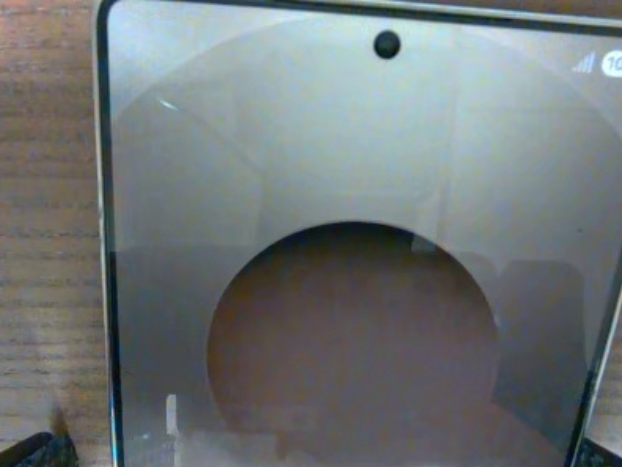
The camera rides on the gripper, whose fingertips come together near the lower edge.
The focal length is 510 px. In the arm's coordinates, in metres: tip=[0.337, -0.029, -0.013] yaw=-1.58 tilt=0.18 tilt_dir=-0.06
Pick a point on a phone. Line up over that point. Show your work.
Phone: at (379, 159)
Spot straight below the gripper: (309, 464)
Error right in the image ≈ 0.010 m
Error up in the image ≈ 0.055 m
Image right, in the arm's axes = (cos(yaw), sin(yaw)) = (cos(-1.58), sin(-1.58)) = (-0.009, -1.000)
Image up, in the arm's axes = (-sin(yaw), cos(yaw)) = (1.000, -0.009)
Move = error right × image right + error up × image up = 0.010 × (-0.009, -1.000) + 0.055 × (1.000, -0.009) = (0.055, -0.010) m
Goal = tip + move = (0.337, -0.029) + (0.055, -0.010) = (0.392, -0.039) m
Distance to move = √(0.055² + (-0.010)²) = 0.056 m
Lined up to begin with (within 0.02 m)? 0.056 ≥ 0.02, so no
